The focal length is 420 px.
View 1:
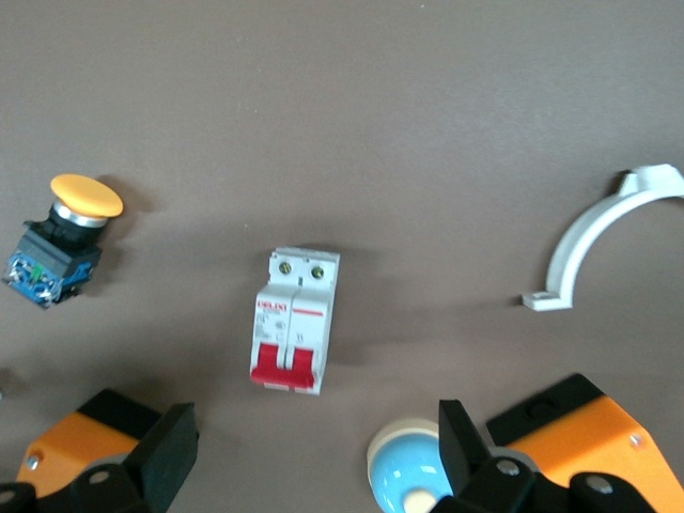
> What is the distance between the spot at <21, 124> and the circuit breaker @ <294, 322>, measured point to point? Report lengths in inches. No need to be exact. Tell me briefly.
9 in or so.
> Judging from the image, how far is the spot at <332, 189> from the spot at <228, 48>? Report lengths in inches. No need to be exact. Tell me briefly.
About 4 in.
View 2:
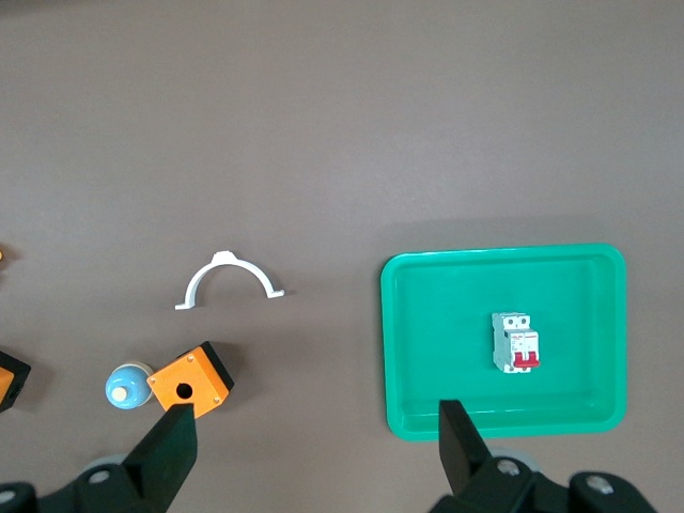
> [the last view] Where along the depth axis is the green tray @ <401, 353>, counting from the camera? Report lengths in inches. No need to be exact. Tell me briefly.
23 in or so.
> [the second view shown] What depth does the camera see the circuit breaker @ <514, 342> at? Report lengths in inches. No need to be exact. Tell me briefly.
Maybe 20 in.
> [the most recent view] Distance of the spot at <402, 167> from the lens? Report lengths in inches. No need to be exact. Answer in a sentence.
It's 23 in away.
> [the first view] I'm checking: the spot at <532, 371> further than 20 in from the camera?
no
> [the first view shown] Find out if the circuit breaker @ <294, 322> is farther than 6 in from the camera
yes
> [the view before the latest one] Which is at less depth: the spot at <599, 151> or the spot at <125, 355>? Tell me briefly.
the spot at <599, 151>
